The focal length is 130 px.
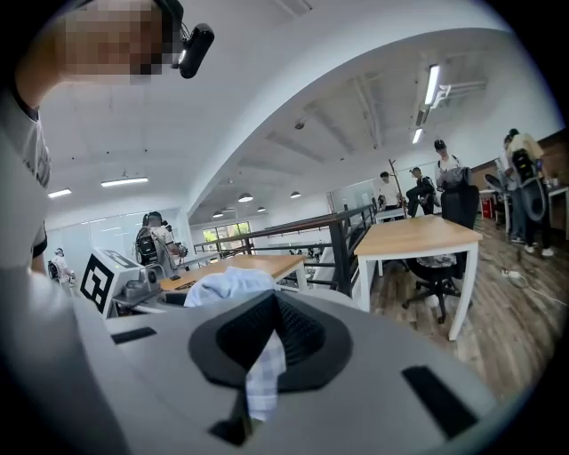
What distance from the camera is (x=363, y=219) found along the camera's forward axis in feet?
6.572

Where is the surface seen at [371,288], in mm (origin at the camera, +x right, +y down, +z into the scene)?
(1152, 762, 1391)

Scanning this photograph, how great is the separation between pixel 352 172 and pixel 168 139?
6985 mm

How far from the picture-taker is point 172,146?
2.659 m

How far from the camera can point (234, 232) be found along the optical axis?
670.5cm

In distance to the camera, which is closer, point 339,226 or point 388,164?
point 339,226

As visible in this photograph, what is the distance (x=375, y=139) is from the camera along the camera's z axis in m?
3.929

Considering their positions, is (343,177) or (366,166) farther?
(343,177)

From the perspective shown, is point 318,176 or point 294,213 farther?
point 294,213

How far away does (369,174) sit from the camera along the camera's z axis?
16.982 feet

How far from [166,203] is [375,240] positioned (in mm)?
5232

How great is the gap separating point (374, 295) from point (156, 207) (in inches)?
220.15

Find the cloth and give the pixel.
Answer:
(232,286)

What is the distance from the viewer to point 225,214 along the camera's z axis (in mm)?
6563

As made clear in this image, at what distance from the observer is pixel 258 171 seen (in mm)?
5361

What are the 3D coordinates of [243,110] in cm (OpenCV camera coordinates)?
(-47.6, -157.8, 144.8)

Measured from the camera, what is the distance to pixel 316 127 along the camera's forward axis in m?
3.397

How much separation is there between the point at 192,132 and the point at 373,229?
4.081 metres
